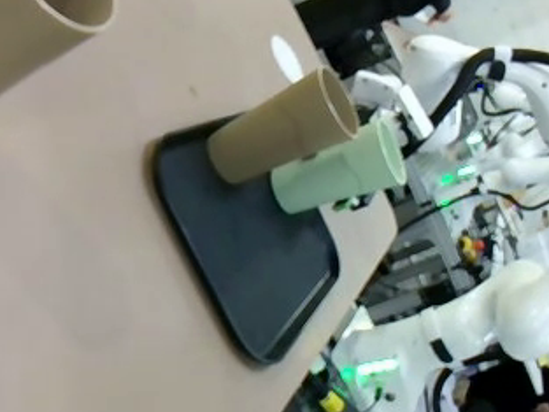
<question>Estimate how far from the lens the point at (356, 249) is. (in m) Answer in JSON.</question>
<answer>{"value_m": 1.034}</answer>
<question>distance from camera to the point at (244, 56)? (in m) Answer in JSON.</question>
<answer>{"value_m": 0.944}</answer>
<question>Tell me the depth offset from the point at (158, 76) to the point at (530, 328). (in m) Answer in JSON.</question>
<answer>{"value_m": 0.282}</answer>
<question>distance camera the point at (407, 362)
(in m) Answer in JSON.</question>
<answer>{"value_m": 1.118}</answer>
